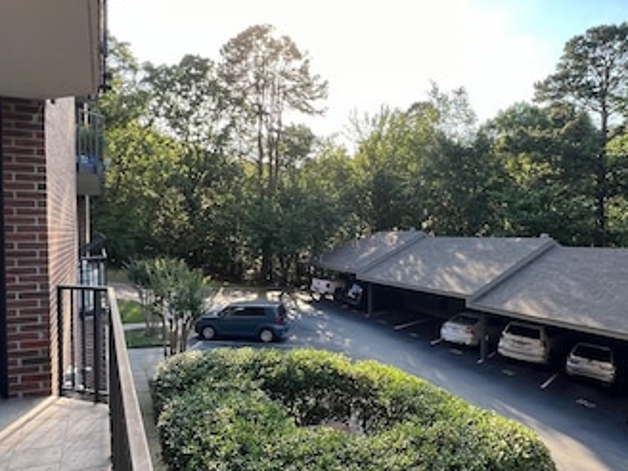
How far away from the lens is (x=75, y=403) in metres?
4.77

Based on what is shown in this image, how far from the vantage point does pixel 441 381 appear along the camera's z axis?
478 inches

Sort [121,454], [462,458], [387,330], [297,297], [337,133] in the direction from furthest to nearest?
[337,133] → [297,297] → [387,330] → [462,458] → [121,454]

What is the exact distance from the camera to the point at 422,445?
3.75m

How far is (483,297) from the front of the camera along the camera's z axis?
14021 millimetres

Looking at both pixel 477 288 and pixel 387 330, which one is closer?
pixel 477 288

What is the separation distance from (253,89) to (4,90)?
27019 mm

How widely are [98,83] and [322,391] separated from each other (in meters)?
3.69

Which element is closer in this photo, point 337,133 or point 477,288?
point 477,288

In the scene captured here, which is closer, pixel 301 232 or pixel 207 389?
pixel 207 389

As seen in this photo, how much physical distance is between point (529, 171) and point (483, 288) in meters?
15.1

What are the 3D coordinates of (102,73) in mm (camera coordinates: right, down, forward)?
(-1804, -1381, 4445)

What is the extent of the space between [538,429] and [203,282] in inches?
413

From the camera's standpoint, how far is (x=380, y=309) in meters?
22.1

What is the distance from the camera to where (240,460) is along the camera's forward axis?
3247mm

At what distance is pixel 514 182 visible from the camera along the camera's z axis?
26732 millimetres

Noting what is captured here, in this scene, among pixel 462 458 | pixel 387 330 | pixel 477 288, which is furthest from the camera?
pixel 387 330

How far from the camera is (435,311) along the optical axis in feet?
68.4

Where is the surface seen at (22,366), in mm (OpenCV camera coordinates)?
(-2749, 1256, 4829)

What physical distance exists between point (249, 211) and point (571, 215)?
16670mm

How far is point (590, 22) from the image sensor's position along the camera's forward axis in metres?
27.4

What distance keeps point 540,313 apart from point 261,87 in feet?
76.9

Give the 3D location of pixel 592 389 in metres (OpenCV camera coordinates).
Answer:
(6.70, 3.71, 11.46)
